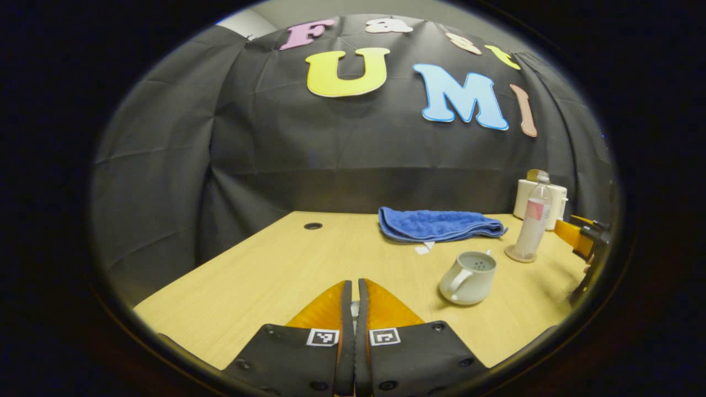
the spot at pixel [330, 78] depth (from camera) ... 502 mm
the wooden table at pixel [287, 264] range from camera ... 305 mm
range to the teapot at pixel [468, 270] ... 170 mm
